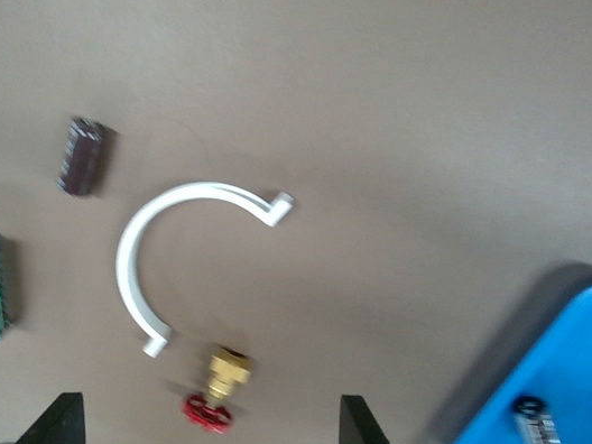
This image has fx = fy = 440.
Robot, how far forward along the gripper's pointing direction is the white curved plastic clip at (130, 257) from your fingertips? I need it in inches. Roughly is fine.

Around 9 inches forward.

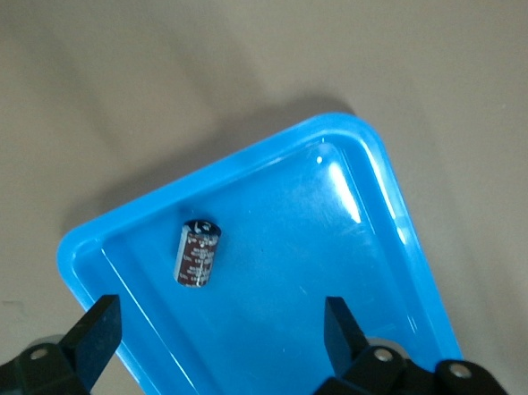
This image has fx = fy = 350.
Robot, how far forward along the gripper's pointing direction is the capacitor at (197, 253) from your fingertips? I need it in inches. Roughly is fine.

Around 4 inches forward.

